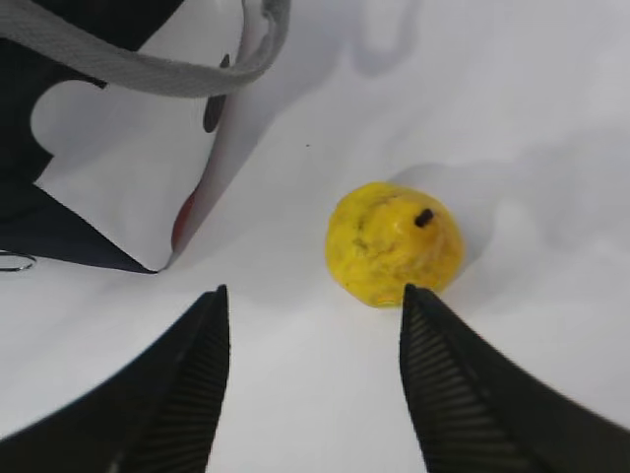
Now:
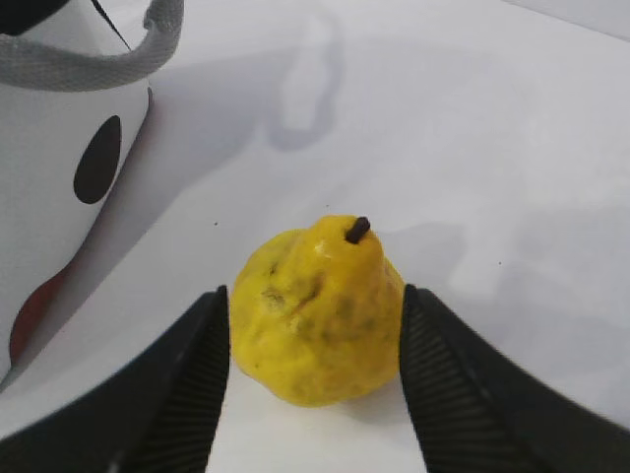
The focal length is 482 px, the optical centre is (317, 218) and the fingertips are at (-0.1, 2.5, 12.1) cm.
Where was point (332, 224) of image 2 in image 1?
[407, 211]
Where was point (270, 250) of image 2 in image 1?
[356, 204]
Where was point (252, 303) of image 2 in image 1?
[344, 245]
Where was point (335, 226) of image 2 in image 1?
[408, 213]
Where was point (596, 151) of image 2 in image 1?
out of view
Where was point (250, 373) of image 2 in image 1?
[343, 287]
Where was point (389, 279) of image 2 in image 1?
[444, 238]
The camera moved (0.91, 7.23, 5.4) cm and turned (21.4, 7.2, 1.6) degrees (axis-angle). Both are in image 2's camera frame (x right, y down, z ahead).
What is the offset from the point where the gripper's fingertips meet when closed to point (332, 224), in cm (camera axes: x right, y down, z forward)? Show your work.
In image 1: (407, 211)
Lens distortion: small
Corrected for the turn = (407, 211) rotated by (-21.4, -7.2, -1.6) degrees = (351, 396)
Shift in y = 396 - 224 = 172 px
Pixels from centre = 396 - 218 = 178 px
Depth = (focal length * move down - pixels from centre * move ahead) / shift = (482 * 7.23 - 178 * 5.4) / 172 = (3484.86 - 961.2) / 172 = 2523.66 / 172 = 14.7 cm
Right of the camera = (x - centre x) * depth / focal length = (332 - 317) * 14.7 / 482 = 0.5 cm
Down from the camera = (y - centre y) * depth / focal length = (224 - 218) * 14.7 / 482 = 0.2 cm
From the fingertips = (right, down, depth) - fingertips = (0.5, 0.2, 14.7) - (-0.1, 2.5, 12.1) = (0.6, -2.3, 2.6) cm
Would the fingertips close on that exact spot? no
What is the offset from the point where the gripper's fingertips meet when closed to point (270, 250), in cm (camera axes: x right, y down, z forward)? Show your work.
In image 1: (356, 204)
Lens distortion: small
Corrected for the turn = (356, 204) rotated by (-21.4, -7.2, -1.6) degrees = (297, 391)
Shift in y = 391 - 250 = 141 px
Pixels from centre = 391 - 218 = 173 px
Depth = (focal length * move down - pixels from centre * move ahead) / shift = (482 * 7.23 - 173 * 5.4) / 141 = (3484.86 - 934.2) / 141 = 2550.66 / 141 = 18.1 cm
Right of the camera = (x - centre x) * depth / focal length = (270 - 317) * 18.1 / 482 = -1.8 cm
Down from the camera = (y - centre y) * depth / focal length = (250 - 218) * 18.1 / 482 = 1.2 cm
From the fingertips = (right, down, depth) - fingertips = (-1.8, 1.2, 18.1) - (-0.1, 2.5, 12.1) = (-1.7, -1.3, 6.0) cm
Would the fingertips close on that exact spot? no
